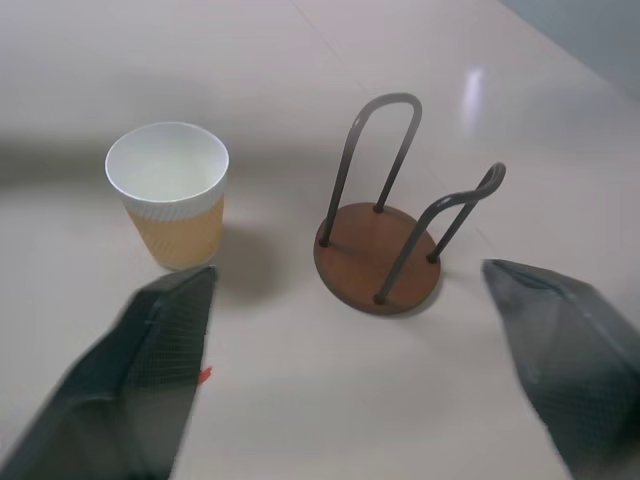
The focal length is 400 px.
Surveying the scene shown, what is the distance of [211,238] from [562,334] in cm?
24.7

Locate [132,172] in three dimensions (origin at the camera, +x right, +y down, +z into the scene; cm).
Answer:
(-12.0, -4.4, 25.8)

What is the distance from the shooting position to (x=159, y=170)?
27.1 centimetres

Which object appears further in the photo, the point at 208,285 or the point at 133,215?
the point at 133,215

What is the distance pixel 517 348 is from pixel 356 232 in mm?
252

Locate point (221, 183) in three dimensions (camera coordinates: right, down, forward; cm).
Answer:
(-6.0, -3.6, 25.2)

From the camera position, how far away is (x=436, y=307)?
12.22 inches

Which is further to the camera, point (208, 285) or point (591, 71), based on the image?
point (591, 71)

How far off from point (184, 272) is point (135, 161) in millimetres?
200

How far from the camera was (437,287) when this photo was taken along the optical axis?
0.321m

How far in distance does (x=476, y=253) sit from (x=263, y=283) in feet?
0.616

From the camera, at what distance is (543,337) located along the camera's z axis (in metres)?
0.077

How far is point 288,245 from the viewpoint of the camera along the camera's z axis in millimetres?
325

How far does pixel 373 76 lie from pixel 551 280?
468 mm

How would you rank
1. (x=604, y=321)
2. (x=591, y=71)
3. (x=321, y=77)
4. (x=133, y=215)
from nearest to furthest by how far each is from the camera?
(x=604, y=321) → (x=133, y=215) → (x=321, y=77) → (x=591, y=71)

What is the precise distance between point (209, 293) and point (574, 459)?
0.267ft

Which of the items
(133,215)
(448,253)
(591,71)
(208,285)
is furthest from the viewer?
(591,71)

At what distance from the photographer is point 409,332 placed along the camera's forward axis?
0.966 ft

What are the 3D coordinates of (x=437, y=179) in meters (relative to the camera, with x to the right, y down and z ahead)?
(0.121, -0.060, 0.391)

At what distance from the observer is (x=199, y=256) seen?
29.3 cm

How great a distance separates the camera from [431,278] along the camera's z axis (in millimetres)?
317

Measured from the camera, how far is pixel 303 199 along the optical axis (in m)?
0.354

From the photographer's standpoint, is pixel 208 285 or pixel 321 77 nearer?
pixel 208 285
